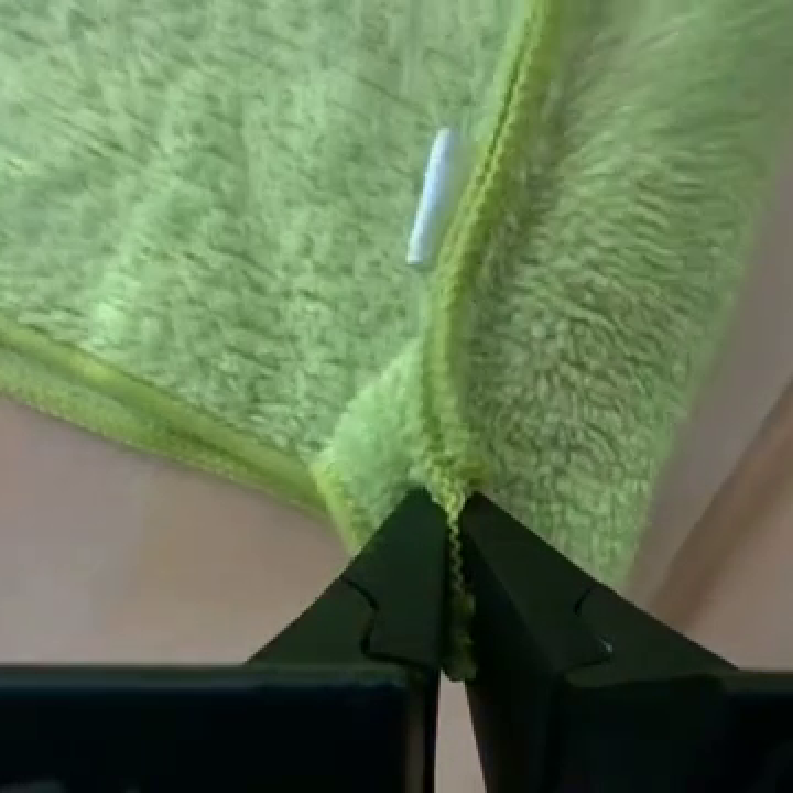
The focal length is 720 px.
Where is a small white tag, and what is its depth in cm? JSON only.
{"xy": [432, 197], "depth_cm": 12.4}
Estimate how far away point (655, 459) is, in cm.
12.4
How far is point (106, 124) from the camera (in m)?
0.123
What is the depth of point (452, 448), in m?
0.114
